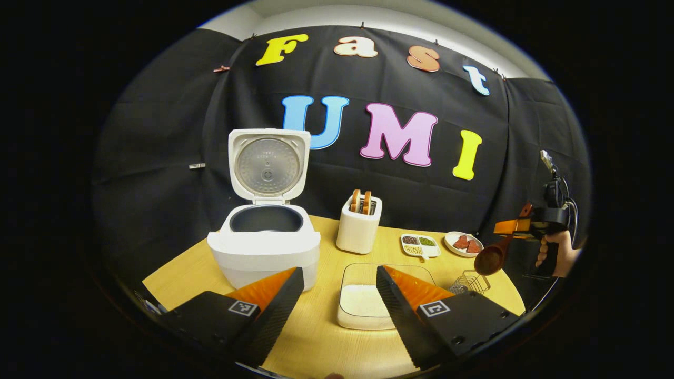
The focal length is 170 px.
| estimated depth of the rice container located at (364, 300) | 308 millimeters |
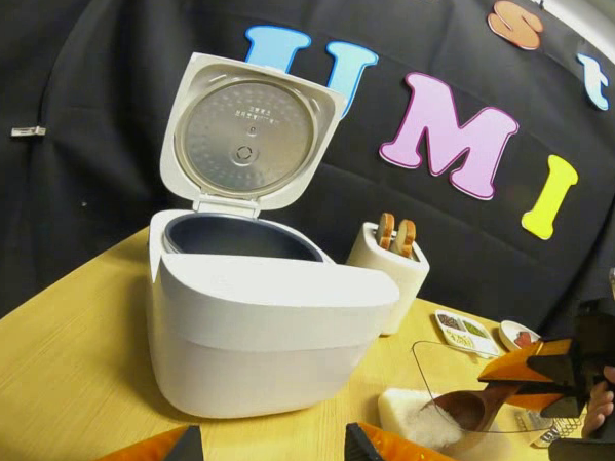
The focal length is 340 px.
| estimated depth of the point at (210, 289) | 214 millimeters |
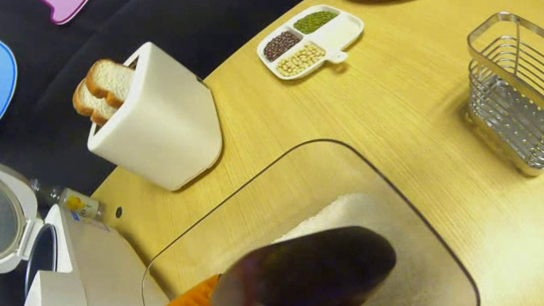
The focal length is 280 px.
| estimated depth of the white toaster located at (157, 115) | 293 millimeters |
